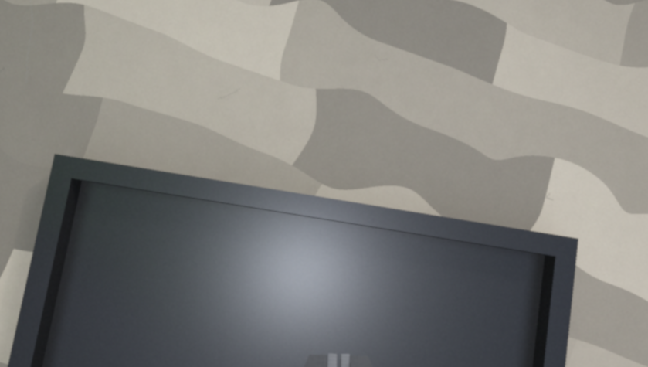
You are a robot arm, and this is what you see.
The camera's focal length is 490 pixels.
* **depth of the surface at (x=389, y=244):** 15 centimeters
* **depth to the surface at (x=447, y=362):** 15 centimeters
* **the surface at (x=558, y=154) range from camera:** 16 centimeters
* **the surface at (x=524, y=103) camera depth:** 16 centimeters
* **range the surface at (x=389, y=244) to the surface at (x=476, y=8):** 9 centimeters
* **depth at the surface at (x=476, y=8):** 17 centimeters
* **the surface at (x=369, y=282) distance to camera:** 15 centimeters
